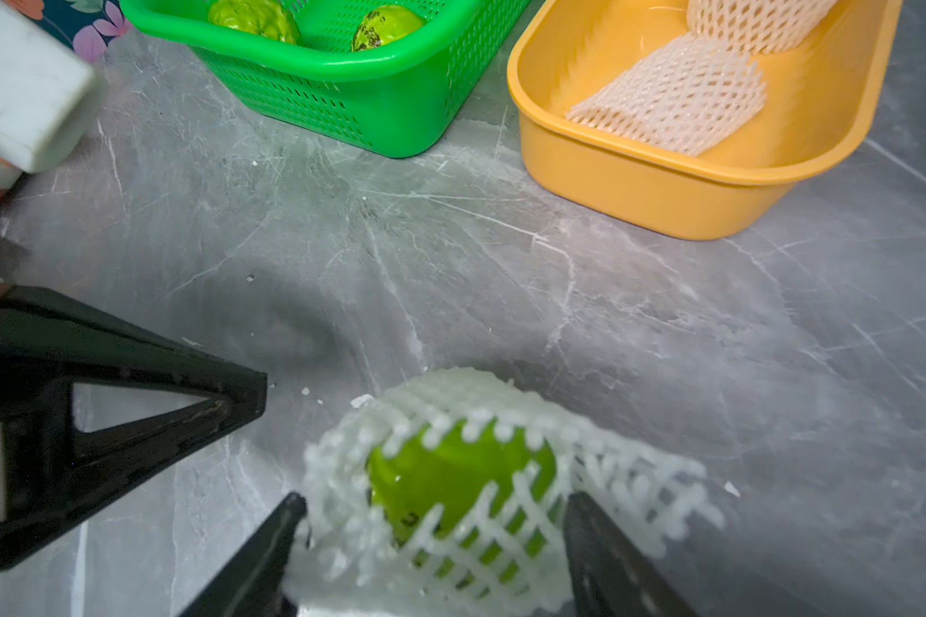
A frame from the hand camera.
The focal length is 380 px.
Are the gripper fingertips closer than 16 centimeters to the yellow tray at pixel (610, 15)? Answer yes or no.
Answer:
no
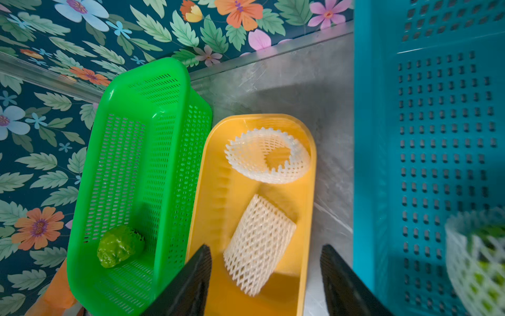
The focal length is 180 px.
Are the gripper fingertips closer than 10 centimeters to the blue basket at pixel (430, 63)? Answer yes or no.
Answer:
no
